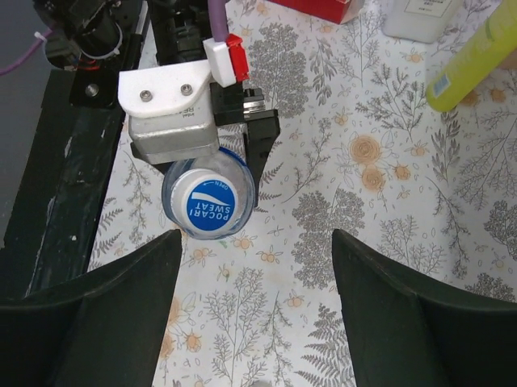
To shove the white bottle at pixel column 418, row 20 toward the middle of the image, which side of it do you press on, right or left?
right

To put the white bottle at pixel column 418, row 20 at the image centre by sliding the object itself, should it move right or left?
left

